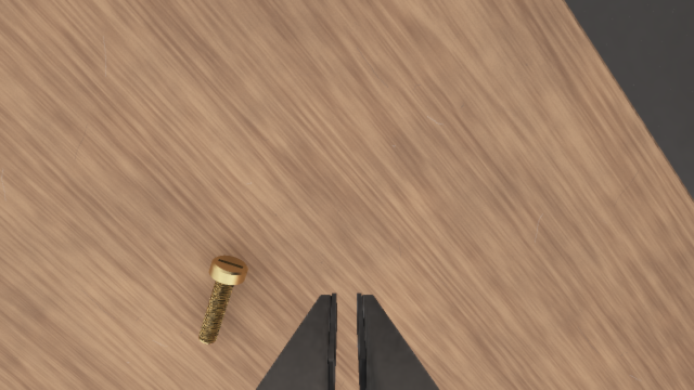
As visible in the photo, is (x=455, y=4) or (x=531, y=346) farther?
(x=531, y=346)

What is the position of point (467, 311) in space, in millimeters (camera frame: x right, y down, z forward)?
(82, 79, 297)

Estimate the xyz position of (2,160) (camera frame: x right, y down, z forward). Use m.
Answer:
(-0.209, -0.021, 0.267)

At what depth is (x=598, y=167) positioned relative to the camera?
10.62 inches

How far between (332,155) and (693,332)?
0.905ft

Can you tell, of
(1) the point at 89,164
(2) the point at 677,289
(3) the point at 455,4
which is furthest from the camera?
(2) the point at 677,289

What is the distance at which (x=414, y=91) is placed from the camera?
0.842ft

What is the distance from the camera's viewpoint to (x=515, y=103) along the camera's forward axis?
0.259 metres

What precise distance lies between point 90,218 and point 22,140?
59 millimetres

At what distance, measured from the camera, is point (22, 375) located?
0.310 meters

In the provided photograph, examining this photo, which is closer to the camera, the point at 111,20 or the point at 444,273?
the point at 111,20

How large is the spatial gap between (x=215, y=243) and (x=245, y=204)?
0.034 metres

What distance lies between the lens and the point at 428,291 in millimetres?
293

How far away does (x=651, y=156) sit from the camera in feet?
0.879

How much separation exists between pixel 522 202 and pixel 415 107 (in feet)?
0.297

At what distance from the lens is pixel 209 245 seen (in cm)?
28.3

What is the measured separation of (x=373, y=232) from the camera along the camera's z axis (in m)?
0.281
